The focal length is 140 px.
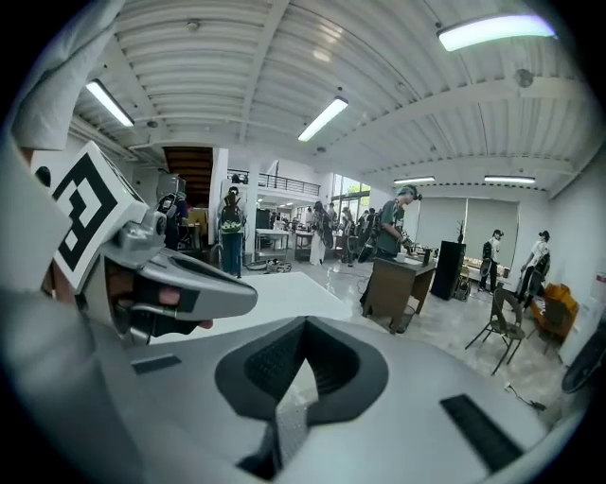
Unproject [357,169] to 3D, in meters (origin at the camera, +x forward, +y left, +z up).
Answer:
(3.957, -1.576, 2.323)

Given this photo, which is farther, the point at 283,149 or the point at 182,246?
the point at 283,149

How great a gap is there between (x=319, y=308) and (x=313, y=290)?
22.5 centimetres

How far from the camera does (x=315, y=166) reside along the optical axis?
3559mm

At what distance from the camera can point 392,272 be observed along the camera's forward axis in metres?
1.293

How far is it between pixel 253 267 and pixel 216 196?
1.947 m

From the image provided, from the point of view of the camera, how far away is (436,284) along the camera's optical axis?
210.0 centimetres

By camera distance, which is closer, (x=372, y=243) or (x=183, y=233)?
(x=372, y=243)

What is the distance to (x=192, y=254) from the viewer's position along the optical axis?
2.440 m

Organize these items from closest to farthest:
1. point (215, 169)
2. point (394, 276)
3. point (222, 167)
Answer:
point (394, 276)
point (215, 169)
point (222, 167)

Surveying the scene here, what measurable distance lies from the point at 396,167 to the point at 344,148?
168.0cm

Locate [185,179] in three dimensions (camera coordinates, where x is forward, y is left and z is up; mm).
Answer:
(2864, 3145, 1720)

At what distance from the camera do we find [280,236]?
338.7 cm

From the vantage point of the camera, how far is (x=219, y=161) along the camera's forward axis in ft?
9.529

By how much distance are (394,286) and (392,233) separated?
62.7 cm

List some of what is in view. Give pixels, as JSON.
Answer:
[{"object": "mat", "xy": [294, 415]}]

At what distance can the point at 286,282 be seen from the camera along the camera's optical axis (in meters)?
1.120

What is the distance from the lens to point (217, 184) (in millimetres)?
2967
